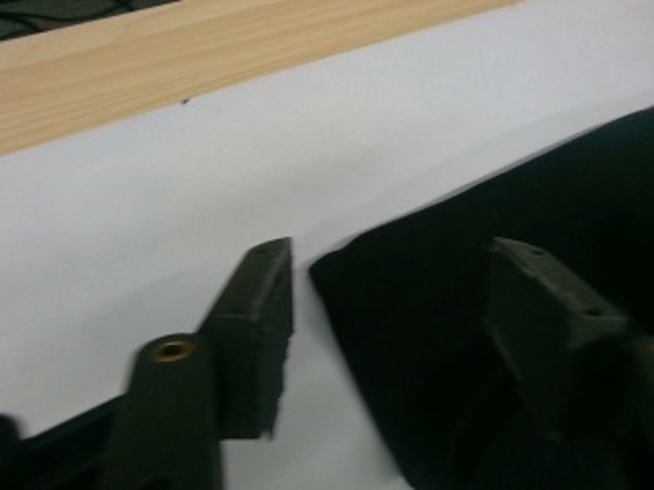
If you measured straight from point (236, 219) to point (268, 413) with a ruler, what would you get?
Answer: around 11.7cm
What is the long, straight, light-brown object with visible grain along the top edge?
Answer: A strip of wood
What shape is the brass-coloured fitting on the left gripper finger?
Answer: Round, like a ring
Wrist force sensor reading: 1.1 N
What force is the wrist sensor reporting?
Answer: The wrist sensor is reporting a force of 1.1 N.
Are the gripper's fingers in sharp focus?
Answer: No, the gripper's fingers look soft and blurry.
please estimate depth for point (618, 295)
Answer: around 17.3cm
How much depth separates point (268, 413) from the black cloth located at (616, 254)?
Answer: around 10.1cm
